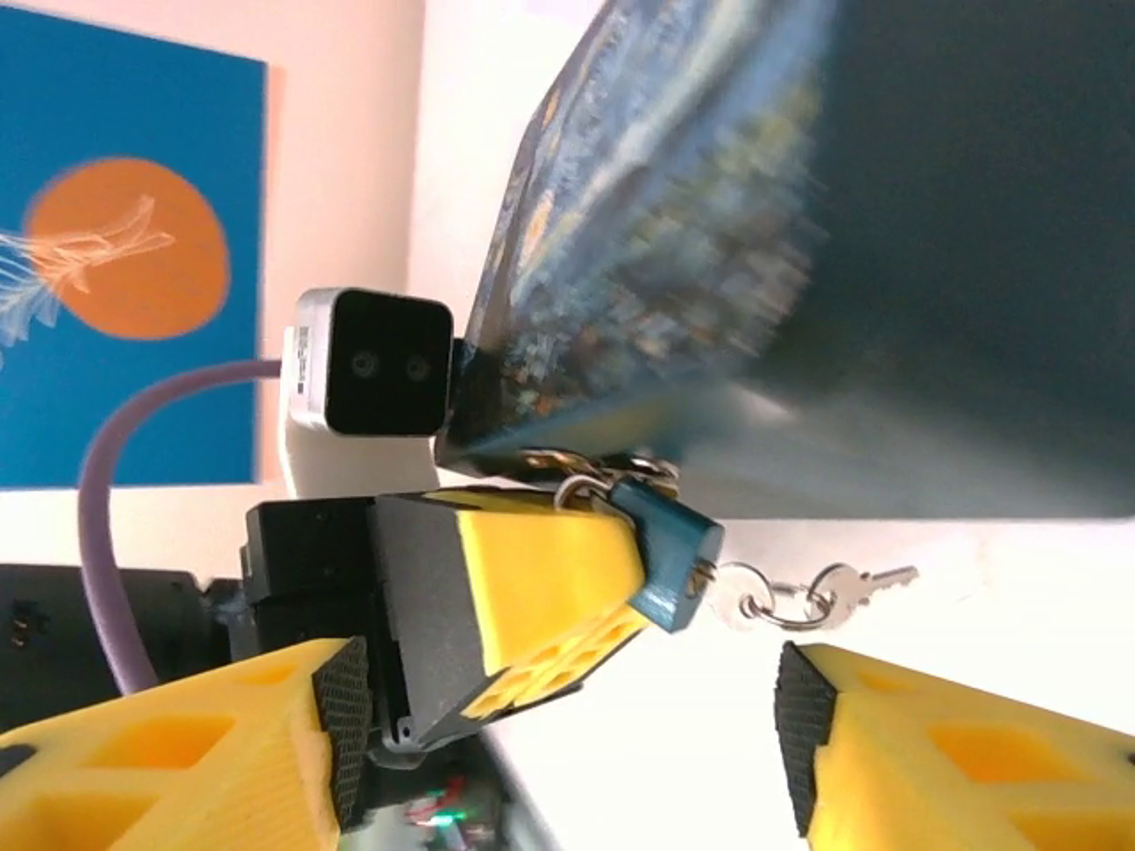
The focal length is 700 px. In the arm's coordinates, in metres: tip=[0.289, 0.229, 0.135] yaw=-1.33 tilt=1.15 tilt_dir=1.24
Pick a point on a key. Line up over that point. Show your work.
Key: at (848, 589)
Going straight down, the gripper lands at: (1075, 595)
Offset right in the picture ≈ -0.012 m
Offset up in the picture ≈ 0.004 m
Picture right, in the arm's axes = (cos(yaw), sin(yaw)) = (cos(-1.33), sin(-1.33)) = (0.238, -0.971)
Picture up, in the arm's axes = (-sin(yaw), cos(yaw)) = (0.971, 0.238)
Move = offset right * picture right + offset up * picture up = -0.012 * (0.238, -0.971) + 0.004 * (0.971, 0.238) = (0.001, 0.013) m
New position = tip + move = (0.289, 0.229) + (0.001, 0.013) = (0.290, 0.242) m
Distance to move = sqrt(0.001^2 + 0.013^2) = 0.013 m
Already lined up (within 0.02 m)? 0.013 < 0.02, so yes
